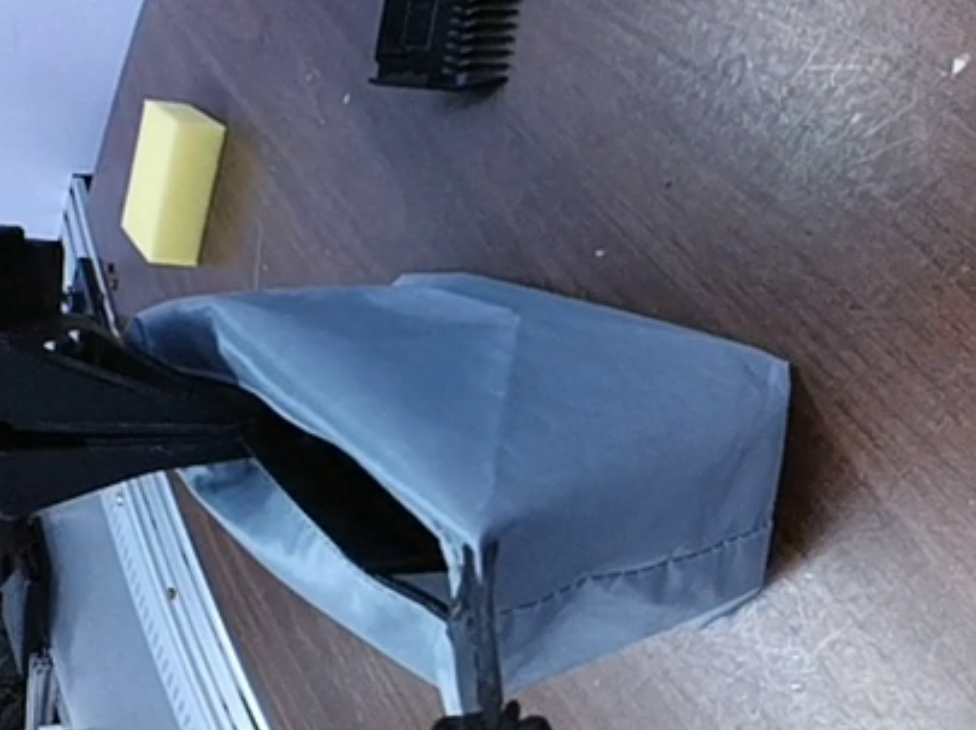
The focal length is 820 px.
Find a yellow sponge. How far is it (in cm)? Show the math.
Location: (174, 162)
Edges: (156, 264), (187, 107)
Apparent span = sqrt((187 - 156)^2 + (264 - 107)^2) = 160 px
Real span: about 9.1 cm
Distance from the camera = focal length * real span / apparent span = 820 * 9.1 / 160 = 46.6 cm
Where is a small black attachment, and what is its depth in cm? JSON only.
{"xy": [449, 10], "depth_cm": 27.5}
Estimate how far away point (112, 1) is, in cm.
61.4
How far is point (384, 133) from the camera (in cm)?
31.9
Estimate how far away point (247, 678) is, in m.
0.405
